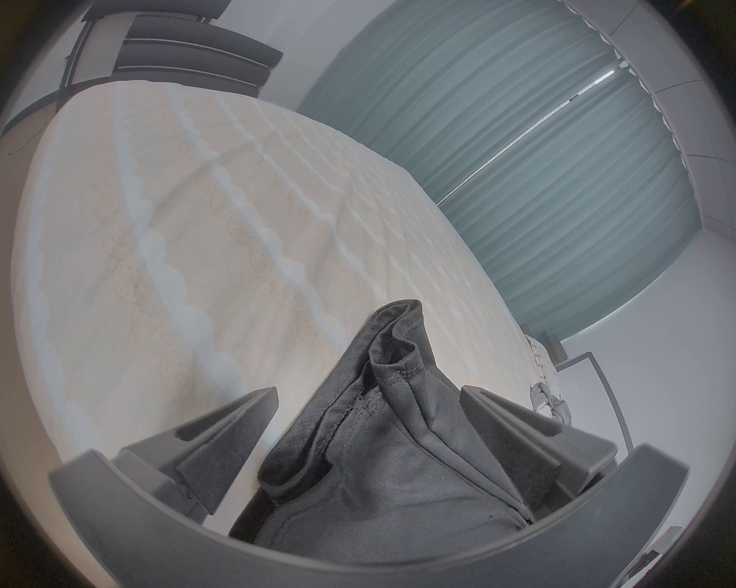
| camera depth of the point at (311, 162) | 27 cm. |
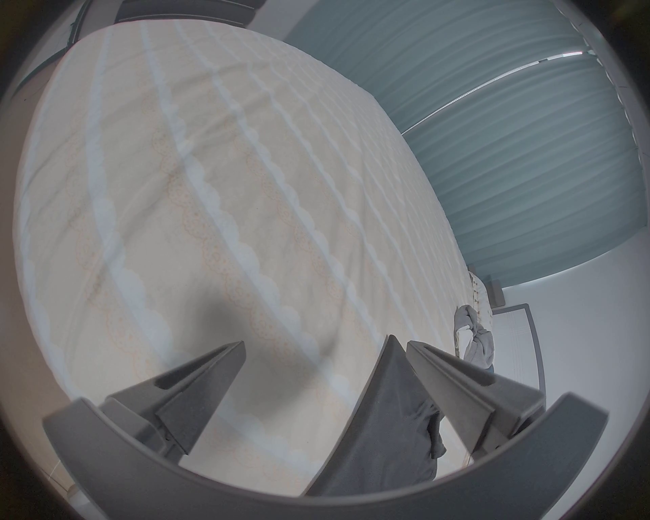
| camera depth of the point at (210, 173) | 12 cm. |
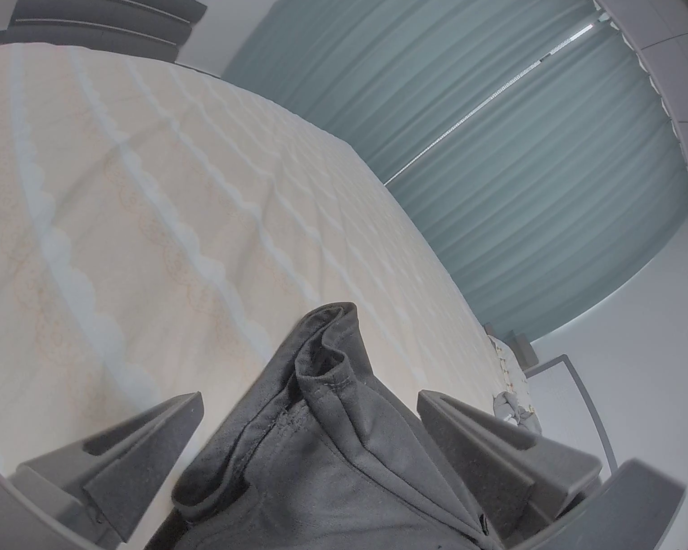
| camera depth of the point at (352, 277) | 29 cm. |
